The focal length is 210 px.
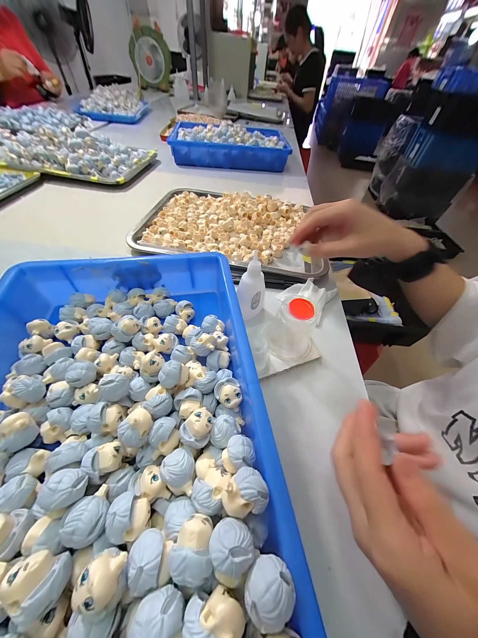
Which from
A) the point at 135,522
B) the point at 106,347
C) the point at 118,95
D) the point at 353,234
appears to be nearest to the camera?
the point at 135,522

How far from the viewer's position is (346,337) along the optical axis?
0.957 ft

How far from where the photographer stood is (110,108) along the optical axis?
2.821ft

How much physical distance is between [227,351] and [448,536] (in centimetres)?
19.5

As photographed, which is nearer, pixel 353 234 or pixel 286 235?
pixel 353 234

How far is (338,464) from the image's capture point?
0.485 ft

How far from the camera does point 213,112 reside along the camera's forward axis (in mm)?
1082

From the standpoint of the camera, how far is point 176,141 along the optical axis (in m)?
0.60

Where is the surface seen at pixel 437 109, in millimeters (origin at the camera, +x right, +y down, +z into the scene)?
(1573, -1658, 1677)

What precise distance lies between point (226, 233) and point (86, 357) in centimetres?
29.6

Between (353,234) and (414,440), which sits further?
(353,234)

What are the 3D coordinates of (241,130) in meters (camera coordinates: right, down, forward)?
(0.007, -0.605, 0.678)

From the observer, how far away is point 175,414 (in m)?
0.19

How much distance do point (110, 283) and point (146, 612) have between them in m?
0.28

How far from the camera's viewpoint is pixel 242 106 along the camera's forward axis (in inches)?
44.21

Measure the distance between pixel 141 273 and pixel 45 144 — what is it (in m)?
0.56

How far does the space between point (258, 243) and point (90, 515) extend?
0.38m

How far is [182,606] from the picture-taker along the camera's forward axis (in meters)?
0.10

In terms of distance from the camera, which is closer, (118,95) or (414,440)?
(414,440)

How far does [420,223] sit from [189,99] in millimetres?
2225

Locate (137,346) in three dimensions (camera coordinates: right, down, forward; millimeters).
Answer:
(-113, 30, 234)

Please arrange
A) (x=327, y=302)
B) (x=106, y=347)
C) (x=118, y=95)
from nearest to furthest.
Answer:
(x=106, y=347)
(x=327, y=302)
(x=118, y=95)

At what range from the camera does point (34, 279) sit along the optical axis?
9.81 inches
